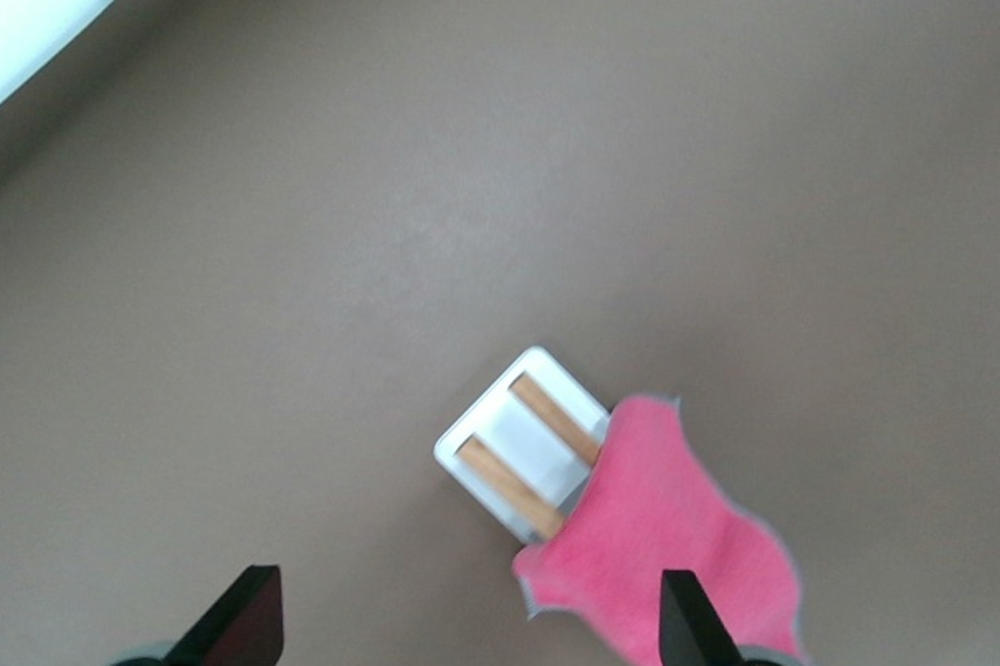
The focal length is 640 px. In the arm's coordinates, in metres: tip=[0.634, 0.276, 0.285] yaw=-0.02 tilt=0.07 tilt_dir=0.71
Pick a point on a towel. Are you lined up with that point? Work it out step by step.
Towel: at (676, 539)
Going straight down, the gripper lands at: (480, 411)
Error right in the image ~ 0.105 m
Error up in the image ~ -0.056 m
Image right, in the arm's axes = (cos(yaw), sin(yaw)) = (cos(-0.02), sin(-0.02)) = (1.000, -0.020)
Image up, in the arm's axes = (-sin(yaw), cos(yaw)) = (0.020, 1.000)
Move = error right * image right + error up * image up = 0.105 * (1.000, -0.020) + (-0.056) * (0.020, 1.000) = (0.104, -0.058) m
New position = tip + move = (0.634, 0.276) + (0.104, -0.058) = (0.738, 0.218) m
Distance to move = sqrt(0.104**2 + (-0.058)**2) = 0.119 m
Lined up (within 0.02 m)? 0.119 >= 0.02, so no
